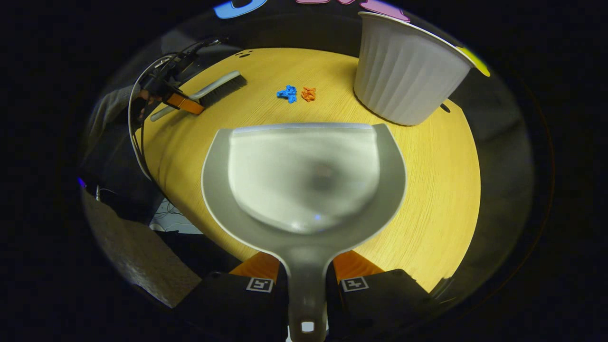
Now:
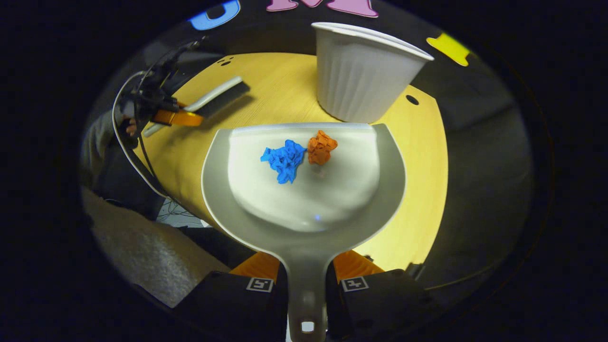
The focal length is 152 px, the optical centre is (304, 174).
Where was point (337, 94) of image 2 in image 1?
[385, 85]
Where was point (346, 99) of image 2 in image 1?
[396, 93]
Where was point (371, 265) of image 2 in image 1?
on the gripper
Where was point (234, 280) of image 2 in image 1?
on the gripper
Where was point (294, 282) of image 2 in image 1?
on the gripper
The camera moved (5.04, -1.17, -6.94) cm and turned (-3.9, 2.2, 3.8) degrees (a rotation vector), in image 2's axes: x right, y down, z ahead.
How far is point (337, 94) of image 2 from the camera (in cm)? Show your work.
Match in image 1: (385, 85)
Lens distortion: too large to triangulate
Depth by eye: about 23.9 cm
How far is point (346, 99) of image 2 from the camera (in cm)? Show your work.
Match in image 1: (396, 93)
Lens distortion: too large to triangulate
Depth by eye: about 23.7 cm
